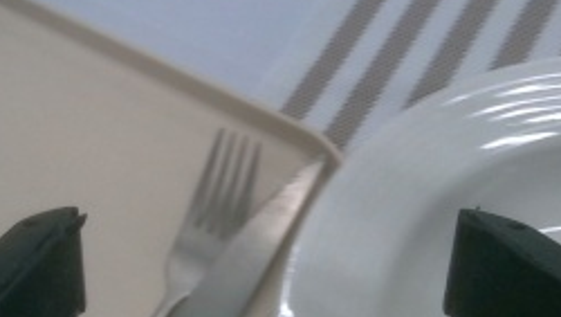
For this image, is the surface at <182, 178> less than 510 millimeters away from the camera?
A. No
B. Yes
B. Yes
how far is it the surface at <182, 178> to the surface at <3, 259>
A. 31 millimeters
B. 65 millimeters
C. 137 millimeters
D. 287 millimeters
C. 137 millimeters
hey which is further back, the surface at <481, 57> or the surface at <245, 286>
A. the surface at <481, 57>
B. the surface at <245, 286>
A. the surface at <481, 57>
